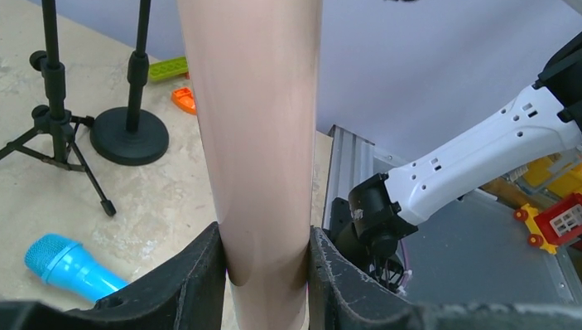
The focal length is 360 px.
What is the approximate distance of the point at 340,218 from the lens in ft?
1.926

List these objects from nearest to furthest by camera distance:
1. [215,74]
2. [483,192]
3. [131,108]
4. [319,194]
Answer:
1. [215,74]
2. [131,108]
3. [319,194]
4. [483,192]

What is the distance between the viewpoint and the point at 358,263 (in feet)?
1.675

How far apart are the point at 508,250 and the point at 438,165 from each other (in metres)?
0.449

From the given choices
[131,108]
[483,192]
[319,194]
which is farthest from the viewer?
[483,192]

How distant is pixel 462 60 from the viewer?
62.5 cm

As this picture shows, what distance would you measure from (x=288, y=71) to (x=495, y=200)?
0.883 meters

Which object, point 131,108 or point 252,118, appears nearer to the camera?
point 252,118

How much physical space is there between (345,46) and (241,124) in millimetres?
601

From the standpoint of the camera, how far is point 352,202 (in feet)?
1.597

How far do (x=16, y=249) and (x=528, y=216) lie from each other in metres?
0.918

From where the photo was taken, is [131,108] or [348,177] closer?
[131,108]

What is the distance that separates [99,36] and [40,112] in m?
0.324

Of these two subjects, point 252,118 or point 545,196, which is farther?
point 545,196

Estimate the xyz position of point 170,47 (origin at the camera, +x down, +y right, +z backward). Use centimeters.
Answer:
(-22.7, -23.4, -69.0)

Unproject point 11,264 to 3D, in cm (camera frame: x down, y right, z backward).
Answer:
(10.6, -29.7, -36.6)

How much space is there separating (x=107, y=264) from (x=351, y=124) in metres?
0.526

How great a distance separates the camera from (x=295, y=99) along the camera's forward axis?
0.086 meters

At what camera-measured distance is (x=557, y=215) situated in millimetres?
745

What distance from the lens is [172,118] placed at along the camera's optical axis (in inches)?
23.46

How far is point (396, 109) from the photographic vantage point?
71.1 centimetres

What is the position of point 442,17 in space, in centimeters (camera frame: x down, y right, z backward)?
(-23.8, 24.6, -58.4)

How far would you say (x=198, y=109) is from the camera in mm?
90
